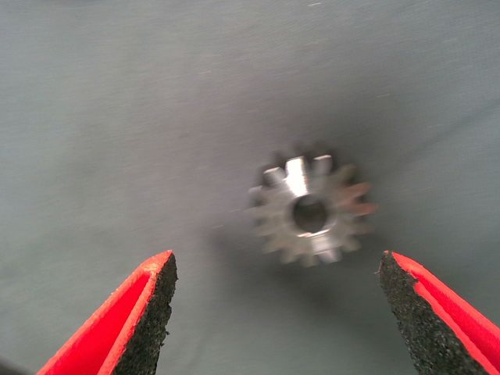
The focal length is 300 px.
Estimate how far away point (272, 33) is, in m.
0.108
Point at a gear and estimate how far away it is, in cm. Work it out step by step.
Pixel: (309, 207)
Edges: (257, 223), (358, 199)
Size in pixels = sqrt((358 - 257)^2 + (223 - 199)^2) = 104 px
Real size ≈ 4.4 cm
Depth = focal length * real size / size in pixels = 300 * 4.4 / 104 = 12.7 cm
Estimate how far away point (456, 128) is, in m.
0.112
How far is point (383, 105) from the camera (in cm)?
11.2
